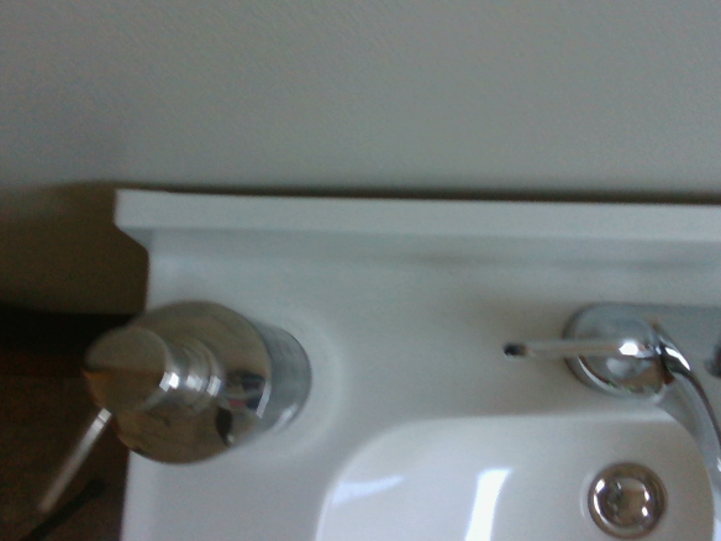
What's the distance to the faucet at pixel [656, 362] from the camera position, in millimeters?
Roughly 396 mm.
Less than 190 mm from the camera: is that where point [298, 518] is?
No.
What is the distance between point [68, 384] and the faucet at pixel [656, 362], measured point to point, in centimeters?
Roughly 112 cm.
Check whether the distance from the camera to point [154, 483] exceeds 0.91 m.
No.
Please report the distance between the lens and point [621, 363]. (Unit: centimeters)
Roughly 40 cm.
